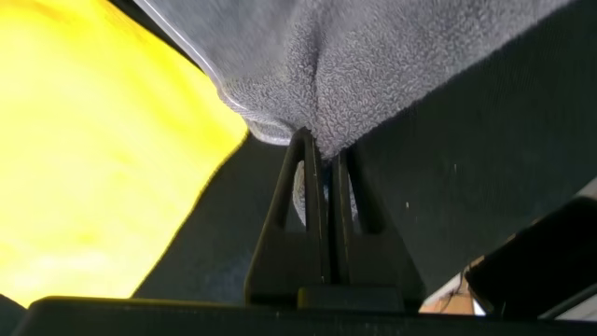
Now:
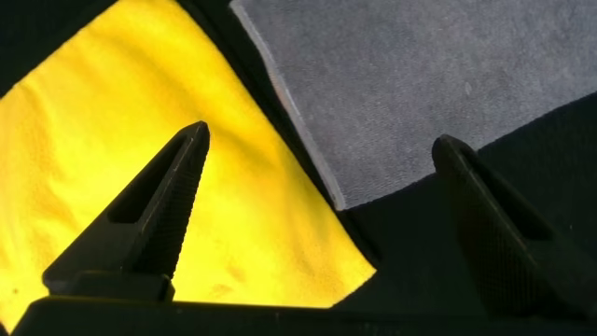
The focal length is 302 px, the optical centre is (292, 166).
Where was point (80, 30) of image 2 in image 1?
out of view
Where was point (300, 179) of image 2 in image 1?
[134, 33]
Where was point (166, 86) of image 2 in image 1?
out of view
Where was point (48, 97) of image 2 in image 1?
out of view
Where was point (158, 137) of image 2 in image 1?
out of view
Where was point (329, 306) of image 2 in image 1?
[221, 161]
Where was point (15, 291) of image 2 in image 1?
out of view
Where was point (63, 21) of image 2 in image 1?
out of view
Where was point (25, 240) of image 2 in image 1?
out of view
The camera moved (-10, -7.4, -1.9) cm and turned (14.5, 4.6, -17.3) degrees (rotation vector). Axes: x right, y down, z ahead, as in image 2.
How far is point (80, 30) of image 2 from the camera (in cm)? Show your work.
In image 1: out of view, so can't triangulate
Estimated depth ≈ 21.8 cm
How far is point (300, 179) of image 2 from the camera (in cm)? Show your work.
In image 1: (134, 33)
Lens distortion: small
Corrected for the turn = (134, 33) rotated by (-14.5, -4.6, 17.3) degrees = (152, 71)
Shift in x = 152 - 300 = -148 px
Pixels from centre = 152 - 292 = -140 px
Depth = (focal length * move right - pixels from centre * move ahead) / shift = (302 * (-10) - (-140) * (-1.9)) / (-148) = (-3020 - 266) / (-148) = -3286 / (-148) = 22.2 cm
